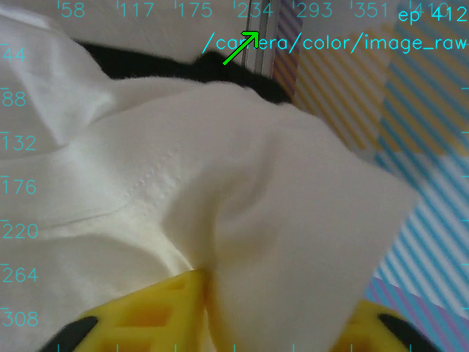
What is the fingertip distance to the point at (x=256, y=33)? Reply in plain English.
Straight-line range from the fingertips to the point at (x=256, y=33): 20 cm.

